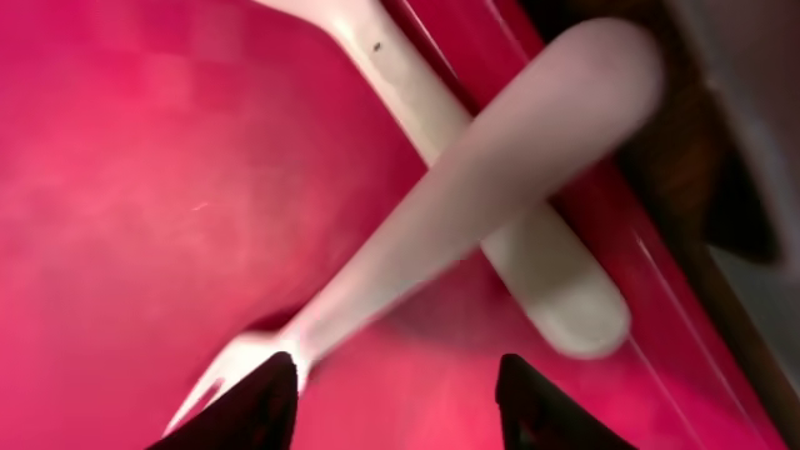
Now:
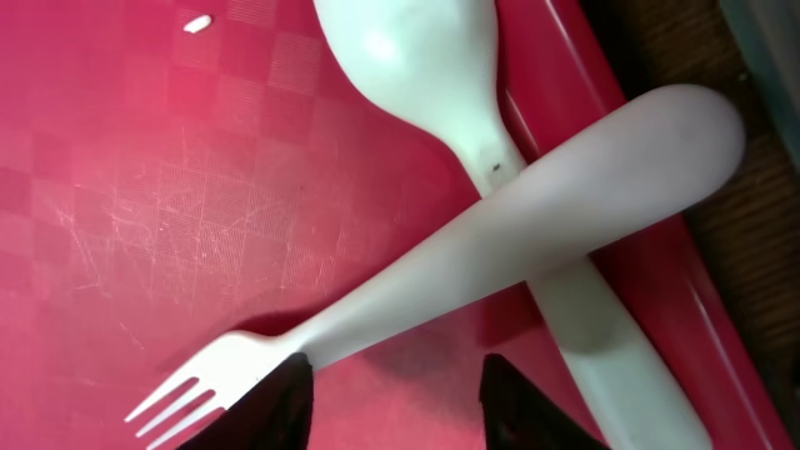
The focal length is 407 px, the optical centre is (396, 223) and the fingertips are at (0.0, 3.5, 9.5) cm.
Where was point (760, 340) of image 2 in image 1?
[673, 204]
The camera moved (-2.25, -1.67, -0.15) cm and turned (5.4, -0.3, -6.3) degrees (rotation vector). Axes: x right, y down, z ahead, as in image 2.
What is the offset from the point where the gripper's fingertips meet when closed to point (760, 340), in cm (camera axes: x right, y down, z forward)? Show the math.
Same point in image 1: (673, 204)
Lens distortion: small
Without the rotation = (673, 204) rotated by (-5.4, 0.3, 6.3) degrees = (675, 273)
Parallax in x = 675 - 760 = -85 px
Pixels from centre = 675 - 396 = 279 px
Depth = (focal length · move right - pixels from centre · move ahead) / parallax = (407 · (-2.25) - 279 · (-0.15)) / (-85) = (-915.75 - (-41.85)) / (-85) = -873.9 / (-85) = 10.3 cm
Right of the camera = (x - centre x) · depth / focal length = (760 - 396) · 10.3 / 407 = 9.2 cm
Down from the camera = (y - centre y) · depth / focal length = (340 - 223) · 10.3 / 407 = 3.0 cm
From the fingertips = (right, down, depth) - fingertips = (9.2, 3.0, 10.3) - (0.0, 3.5, 9.5) = (9.2, -0.5, 0.8) cm
Would the fingertips close on that exact spot? no
